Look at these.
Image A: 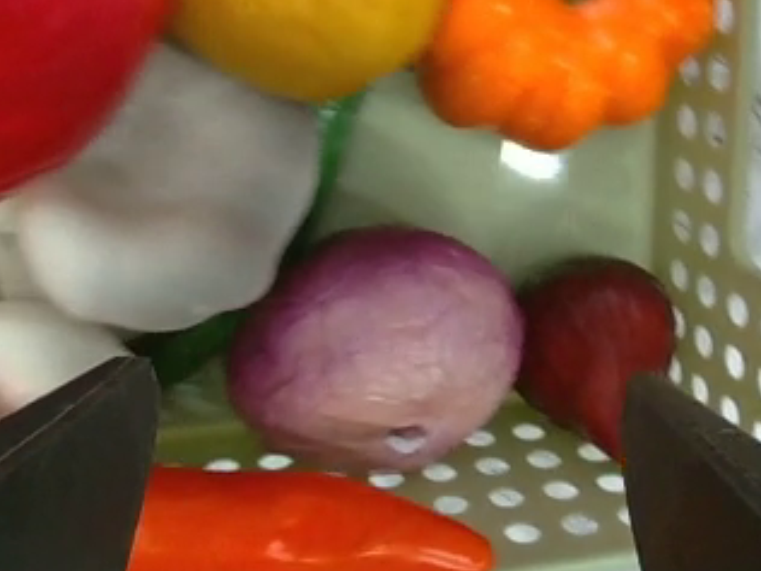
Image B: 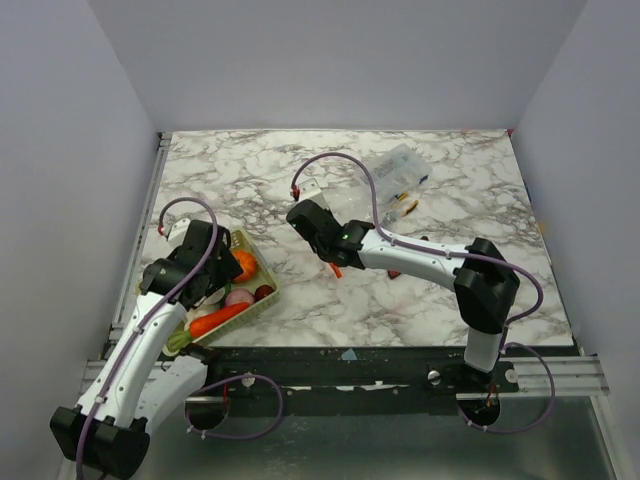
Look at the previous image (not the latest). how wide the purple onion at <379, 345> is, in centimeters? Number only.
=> 6
